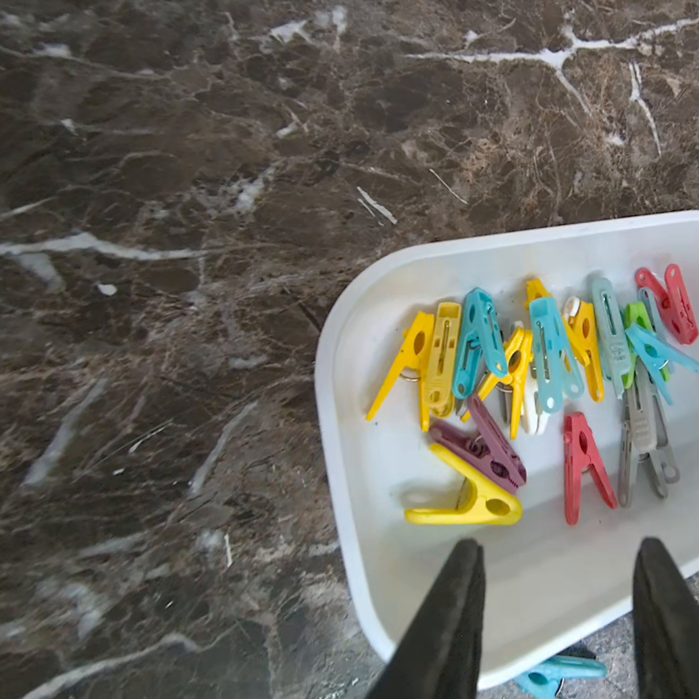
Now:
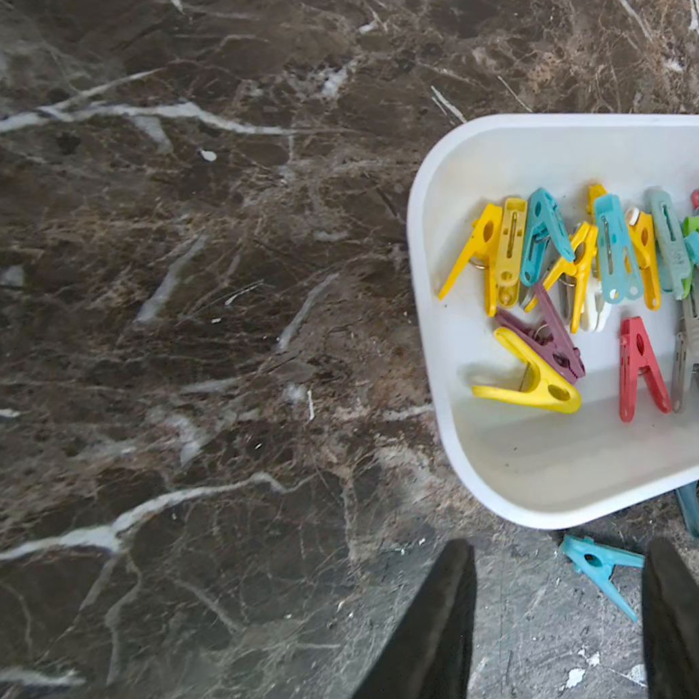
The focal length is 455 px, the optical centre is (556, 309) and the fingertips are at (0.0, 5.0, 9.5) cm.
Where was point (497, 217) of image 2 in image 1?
[428, 327]
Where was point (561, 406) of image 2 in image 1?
[501, 520]
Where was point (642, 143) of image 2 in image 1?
[576, 246]
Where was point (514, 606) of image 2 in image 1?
out of view
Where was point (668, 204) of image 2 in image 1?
[609, 293]
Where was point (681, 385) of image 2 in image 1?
[627, 478]
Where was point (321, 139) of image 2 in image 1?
[236, 257]
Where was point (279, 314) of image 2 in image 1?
[191, 455]
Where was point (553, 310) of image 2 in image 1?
[489, 420]
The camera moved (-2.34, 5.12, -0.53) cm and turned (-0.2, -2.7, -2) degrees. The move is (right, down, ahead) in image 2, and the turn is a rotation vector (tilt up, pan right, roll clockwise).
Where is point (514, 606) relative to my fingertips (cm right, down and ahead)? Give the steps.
In image 1: out of view, so can't triangulate
Depth by eye ≈ 22.7 cm
Right of the camera ≈ -2.1 cm
Down from the camera ≈ 13.9 cm
From the fingertips = (right, down, depth) − fingertips = (-2.1, 13.9, 22.7) − (0.0, 5.0, 9.5) = (-2.1, 8.9, 13.2) cm
Between the fingers? no
